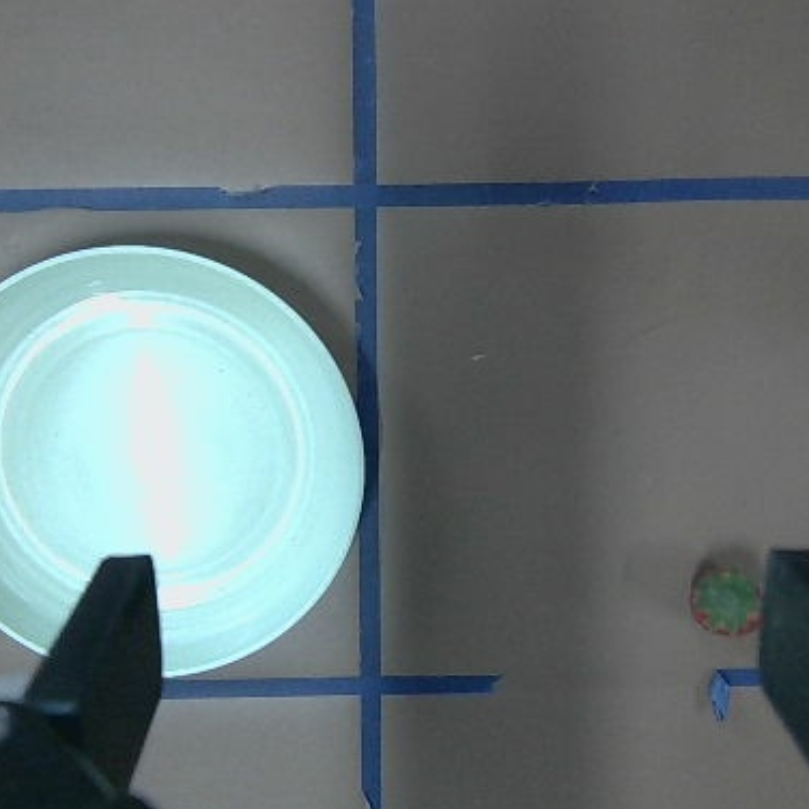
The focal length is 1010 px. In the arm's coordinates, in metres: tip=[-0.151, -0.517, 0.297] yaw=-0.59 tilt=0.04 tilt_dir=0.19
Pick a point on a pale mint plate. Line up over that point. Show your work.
Pale mint plate: pixel (132, 399)
Going straight down, the gripper lands at: (405, 307)
Offset right in the image ≈ -0.124 m
Offset up in the image ≈ -0.038 m
Image right, in the arm's axes = (cos(yaw), sin(yaw)) = (cos(-0.59), sin(-0.59)) = (0.831, -0.556)
Image up, in the arm's axes = (-sin(yaw), cos(yaw)) = (0.556, 0.831)
Move = offset right * image right + offset up * image up = -0.124 * (0.831, -0.556) + (-0.038) * (0.556, 0.831) = (-0.124, 0.037) m
Goal = tip + move = (-0.151, -0.517) + (-0.124, 0.037) = (-0.275, -0.480) m
Length of the move = sqrt((-0.124)^2 + 0.037^2) = 0.129 m
Lined up before the move (within 0.02 m)? 0.129 >= 0.02, so no
